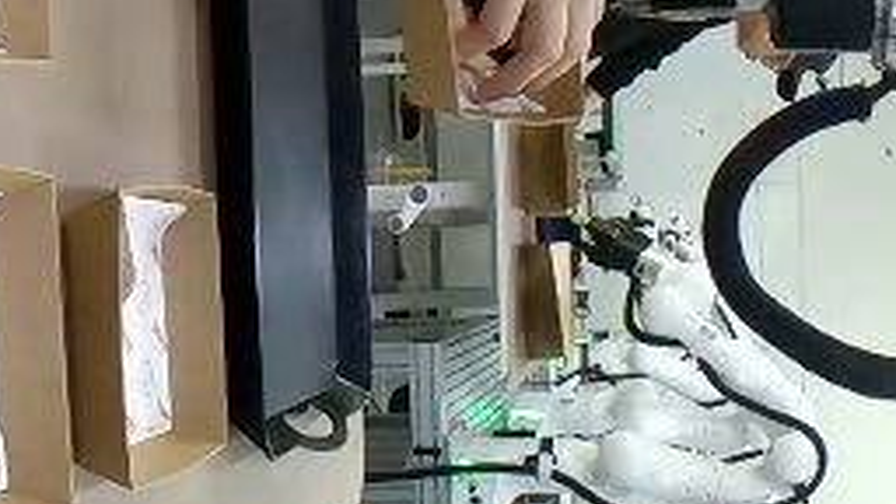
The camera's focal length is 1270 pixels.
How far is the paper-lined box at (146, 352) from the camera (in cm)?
66.1
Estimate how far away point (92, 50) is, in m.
0.63
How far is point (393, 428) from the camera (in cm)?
258.5
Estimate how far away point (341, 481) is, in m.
1.09
